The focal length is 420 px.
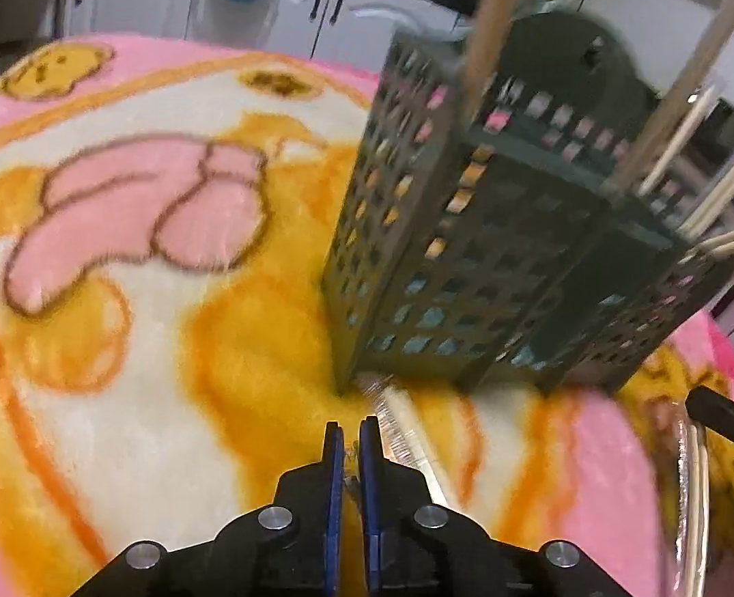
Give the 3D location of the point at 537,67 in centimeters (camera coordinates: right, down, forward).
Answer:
(7.1, -9.8, 14.7)

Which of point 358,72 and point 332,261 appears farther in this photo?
point 358,72

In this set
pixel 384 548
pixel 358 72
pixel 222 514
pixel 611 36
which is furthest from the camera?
pixel 358 72

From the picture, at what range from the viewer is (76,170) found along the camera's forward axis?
0.20 metres

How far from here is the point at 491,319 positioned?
14.7 cm

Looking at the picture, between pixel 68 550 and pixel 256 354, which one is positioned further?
pixel 256 354

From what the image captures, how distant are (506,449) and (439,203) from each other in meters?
0.11

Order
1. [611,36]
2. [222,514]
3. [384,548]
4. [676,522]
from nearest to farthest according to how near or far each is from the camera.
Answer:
1. [384,548]
2. [222,514]
3. [611,36]
4. [676,522]

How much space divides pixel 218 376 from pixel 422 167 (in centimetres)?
10.0

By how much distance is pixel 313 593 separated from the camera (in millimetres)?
56

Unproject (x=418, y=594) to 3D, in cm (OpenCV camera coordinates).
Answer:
(1.0, 5.0, 5.9)

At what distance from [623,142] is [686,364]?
0.21 m

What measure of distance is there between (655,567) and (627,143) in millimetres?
213

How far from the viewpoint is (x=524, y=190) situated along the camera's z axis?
4.18 inches

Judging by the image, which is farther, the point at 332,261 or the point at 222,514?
the point at 332,261

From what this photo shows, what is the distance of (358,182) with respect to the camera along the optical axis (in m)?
0.16

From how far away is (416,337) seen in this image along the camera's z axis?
14.7 cm

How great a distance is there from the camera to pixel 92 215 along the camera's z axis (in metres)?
0.18

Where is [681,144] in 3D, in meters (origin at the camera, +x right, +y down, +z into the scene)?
(0.174, -0.090, 0.174)

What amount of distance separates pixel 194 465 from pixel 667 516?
23.5cm

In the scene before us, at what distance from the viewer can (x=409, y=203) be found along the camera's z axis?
0.11 meters

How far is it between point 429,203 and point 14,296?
0.17 metres

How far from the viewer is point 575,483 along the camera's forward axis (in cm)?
16.0
